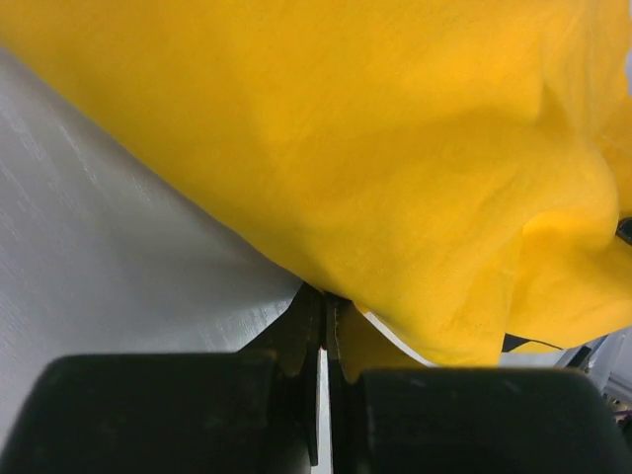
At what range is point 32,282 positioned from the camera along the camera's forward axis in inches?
3.41

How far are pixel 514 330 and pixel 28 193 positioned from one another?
0.754 feet

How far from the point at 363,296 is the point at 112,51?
0.10m

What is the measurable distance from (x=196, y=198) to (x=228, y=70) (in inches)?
1.39

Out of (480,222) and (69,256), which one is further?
(480,222)

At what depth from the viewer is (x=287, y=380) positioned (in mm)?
42

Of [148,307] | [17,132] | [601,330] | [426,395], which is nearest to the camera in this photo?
[426,395]

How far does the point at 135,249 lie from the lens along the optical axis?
98 millimetres

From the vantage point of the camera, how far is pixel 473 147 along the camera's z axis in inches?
6.17

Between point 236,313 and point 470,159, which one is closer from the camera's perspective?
point 236,313

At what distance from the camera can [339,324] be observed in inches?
3.80

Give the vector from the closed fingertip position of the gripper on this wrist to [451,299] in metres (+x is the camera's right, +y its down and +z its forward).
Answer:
(0.053, 0.006, 0.009)

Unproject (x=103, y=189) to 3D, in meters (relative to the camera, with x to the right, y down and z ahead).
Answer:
(-0.051, -0.011, 0.089)

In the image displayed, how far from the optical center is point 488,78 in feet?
0.51

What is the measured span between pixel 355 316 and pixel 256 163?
2.02 inches

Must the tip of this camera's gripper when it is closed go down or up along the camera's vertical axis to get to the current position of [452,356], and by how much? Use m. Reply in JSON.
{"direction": "down", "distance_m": 0.034}

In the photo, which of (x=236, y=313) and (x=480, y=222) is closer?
(x=236, y=313)

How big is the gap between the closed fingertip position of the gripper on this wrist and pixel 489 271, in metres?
0.09

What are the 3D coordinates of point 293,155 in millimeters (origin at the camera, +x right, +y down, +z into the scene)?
(-8, -25, 117)

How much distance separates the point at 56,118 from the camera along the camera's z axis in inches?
3.14

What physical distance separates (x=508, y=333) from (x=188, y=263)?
0.615 ft

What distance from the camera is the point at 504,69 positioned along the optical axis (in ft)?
0.52

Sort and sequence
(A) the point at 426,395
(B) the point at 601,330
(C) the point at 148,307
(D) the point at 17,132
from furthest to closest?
(B) the point at 601,330, (C) the point at 148,307, (D) the point at 17,132, (A) the point at 426,395

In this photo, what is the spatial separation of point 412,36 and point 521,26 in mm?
65

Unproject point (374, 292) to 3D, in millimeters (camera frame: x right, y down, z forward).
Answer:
(19, 19, 136)

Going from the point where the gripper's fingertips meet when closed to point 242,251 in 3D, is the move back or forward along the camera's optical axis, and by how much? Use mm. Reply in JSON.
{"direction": "back", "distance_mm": 29}

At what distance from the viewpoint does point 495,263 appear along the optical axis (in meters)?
0.18
